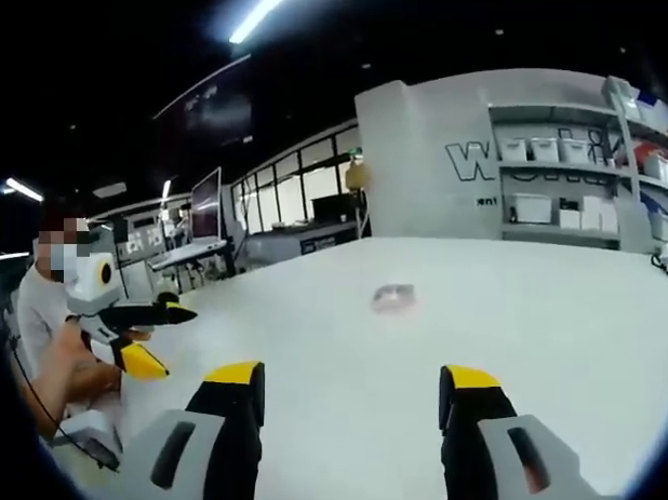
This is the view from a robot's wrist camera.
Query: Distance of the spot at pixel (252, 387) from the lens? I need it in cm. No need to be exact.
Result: About 8 centimeters from the camera.
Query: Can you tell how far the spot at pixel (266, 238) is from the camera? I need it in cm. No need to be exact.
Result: Estimated at 270 centimeters.
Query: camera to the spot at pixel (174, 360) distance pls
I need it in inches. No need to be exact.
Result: 11 inches.
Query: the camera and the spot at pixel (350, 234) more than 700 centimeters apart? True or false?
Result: False.
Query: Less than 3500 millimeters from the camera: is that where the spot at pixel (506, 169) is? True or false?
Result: True.
